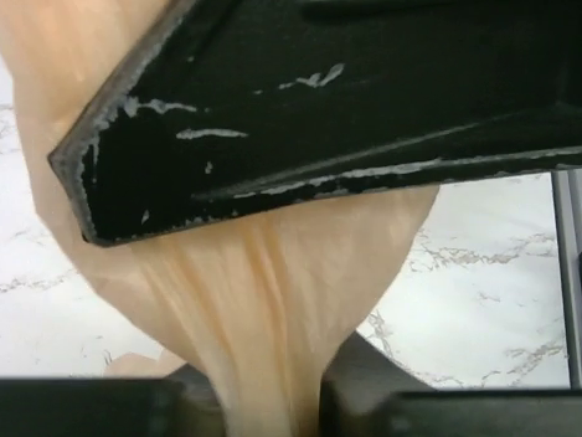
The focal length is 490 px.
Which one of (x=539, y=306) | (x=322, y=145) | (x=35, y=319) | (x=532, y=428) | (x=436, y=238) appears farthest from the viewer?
(x=436, y=238)

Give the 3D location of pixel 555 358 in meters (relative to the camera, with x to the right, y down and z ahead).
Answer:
(0.218, 0.115, 0.392)

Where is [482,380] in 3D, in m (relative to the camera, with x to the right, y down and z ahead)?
(0.151, 0.128, 0.375)

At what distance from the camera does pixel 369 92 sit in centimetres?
6.2

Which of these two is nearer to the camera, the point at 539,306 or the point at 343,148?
the point at 343,148

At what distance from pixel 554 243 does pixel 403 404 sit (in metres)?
0.506

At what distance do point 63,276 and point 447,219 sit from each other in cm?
36.1

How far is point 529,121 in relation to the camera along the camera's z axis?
6.9cm

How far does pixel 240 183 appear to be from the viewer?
0.199 ft

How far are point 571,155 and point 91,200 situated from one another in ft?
0.210

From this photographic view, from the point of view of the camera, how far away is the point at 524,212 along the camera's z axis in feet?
1.636

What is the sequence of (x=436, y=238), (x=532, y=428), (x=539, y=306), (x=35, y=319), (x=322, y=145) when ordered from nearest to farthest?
(x=532, y=428)
(x=322, y=145)
(x=35, y=319)
(x=539, y=306)
(x=436, y=238)

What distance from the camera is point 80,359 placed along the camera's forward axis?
0.366 m

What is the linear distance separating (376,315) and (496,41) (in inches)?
14.24

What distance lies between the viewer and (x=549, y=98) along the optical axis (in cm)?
6.9

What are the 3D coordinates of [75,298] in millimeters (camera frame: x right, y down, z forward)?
(-179, 66, 400)

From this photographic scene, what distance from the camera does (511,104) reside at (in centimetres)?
6.9

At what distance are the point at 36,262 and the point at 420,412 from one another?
1.476 ft

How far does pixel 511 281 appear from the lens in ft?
1.446

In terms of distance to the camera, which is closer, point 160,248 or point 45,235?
point 160,248

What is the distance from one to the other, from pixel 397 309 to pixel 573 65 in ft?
1.193

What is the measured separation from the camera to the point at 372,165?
0.208 feet

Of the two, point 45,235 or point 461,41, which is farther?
point 45,235
